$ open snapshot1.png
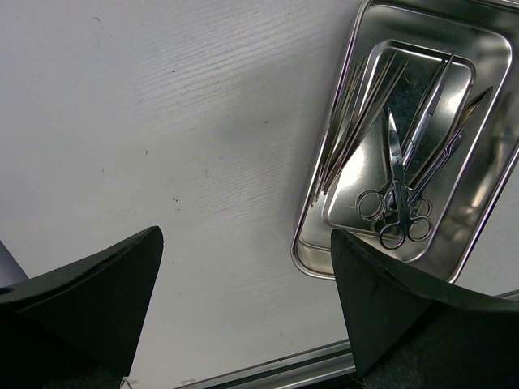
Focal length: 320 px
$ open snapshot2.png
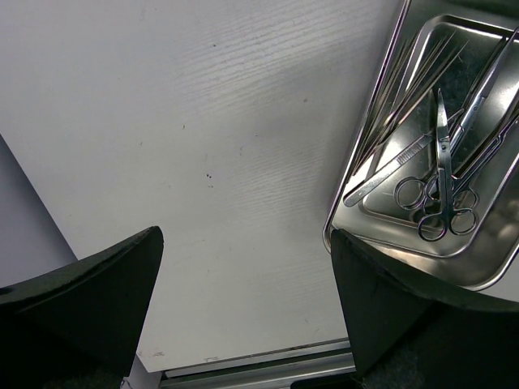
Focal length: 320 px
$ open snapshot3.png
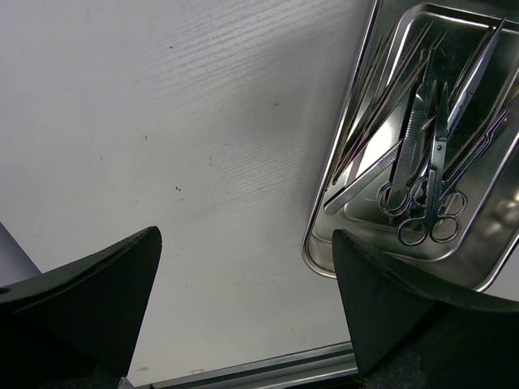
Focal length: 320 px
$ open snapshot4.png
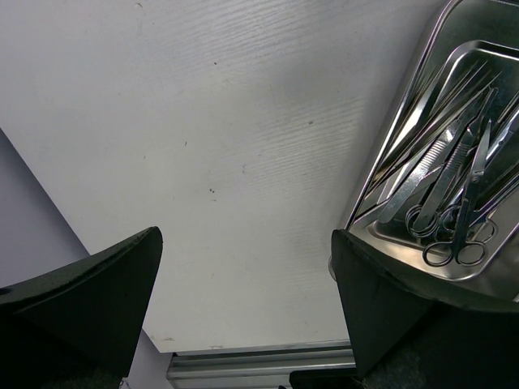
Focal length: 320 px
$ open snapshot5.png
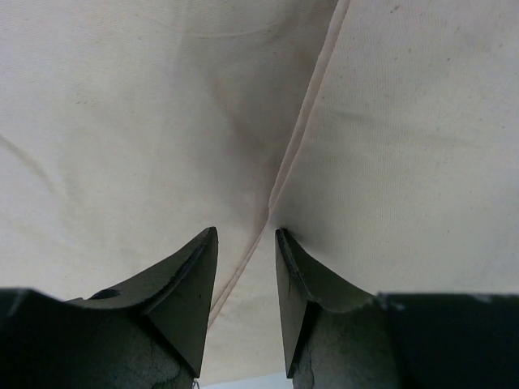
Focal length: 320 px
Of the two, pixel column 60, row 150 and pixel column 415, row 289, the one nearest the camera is pixel column 60, row 150.
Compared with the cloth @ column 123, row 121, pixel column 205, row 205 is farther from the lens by one inch.
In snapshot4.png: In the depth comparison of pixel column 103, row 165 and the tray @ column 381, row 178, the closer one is the tray @ column 381, row 178.
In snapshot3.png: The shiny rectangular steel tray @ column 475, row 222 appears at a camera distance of eleven inches.
